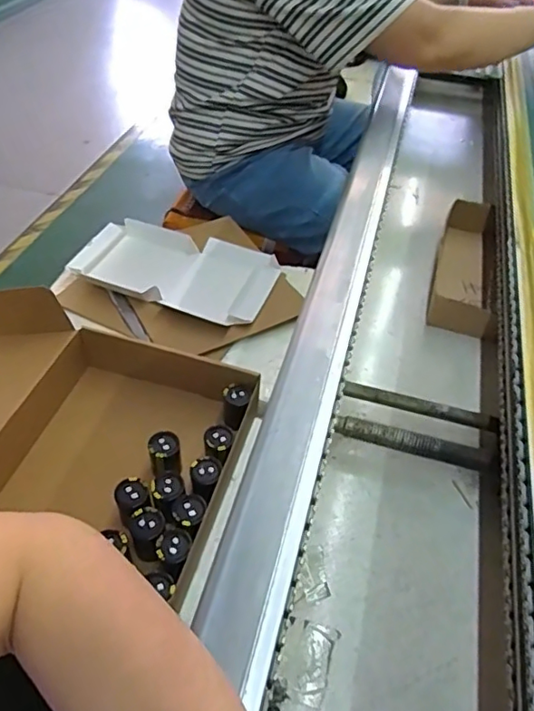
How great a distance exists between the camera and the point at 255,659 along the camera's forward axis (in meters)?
0.297

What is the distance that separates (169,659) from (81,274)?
673 millimetres

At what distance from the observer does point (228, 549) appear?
0.334 m

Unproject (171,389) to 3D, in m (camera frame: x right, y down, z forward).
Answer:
(-0.127, 0.045, 0.731)

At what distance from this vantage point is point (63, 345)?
67.8cm

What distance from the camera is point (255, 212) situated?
3.349ft

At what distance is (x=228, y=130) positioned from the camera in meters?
0.991

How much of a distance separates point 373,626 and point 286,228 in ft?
2.407

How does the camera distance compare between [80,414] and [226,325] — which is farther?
[226,325]

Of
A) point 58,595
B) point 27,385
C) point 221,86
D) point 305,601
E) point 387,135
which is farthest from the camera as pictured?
point 221,86

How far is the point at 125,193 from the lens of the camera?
2.242m

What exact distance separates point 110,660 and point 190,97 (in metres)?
0.946

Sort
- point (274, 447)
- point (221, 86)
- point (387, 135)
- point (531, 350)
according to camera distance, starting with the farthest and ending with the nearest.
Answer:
point (221, 86), point (387, 135), point (531, 350), point (274, 447)

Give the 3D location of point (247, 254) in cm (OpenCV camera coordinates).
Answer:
(-3.0, -16.2, 87.9)

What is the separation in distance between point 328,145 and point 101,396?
76.4 centimetres

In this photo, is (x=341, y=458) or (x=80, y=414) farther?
(x=80, y=414)

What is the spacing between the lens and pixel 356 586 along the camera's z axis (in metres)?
0.441

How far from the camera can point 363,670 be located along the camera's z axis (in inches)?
15.68

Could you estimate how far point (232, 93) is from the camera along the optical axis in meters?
0.948

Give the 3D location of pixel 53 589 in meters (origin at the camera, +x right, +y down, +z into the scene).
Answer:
(-0.101, 0.111, 0.259)

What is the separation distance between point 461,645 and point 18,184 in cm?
217.2

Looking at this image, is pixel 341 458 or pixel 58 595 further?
pixel 341 458

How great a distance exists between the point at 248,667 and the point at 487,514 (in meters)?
0.279
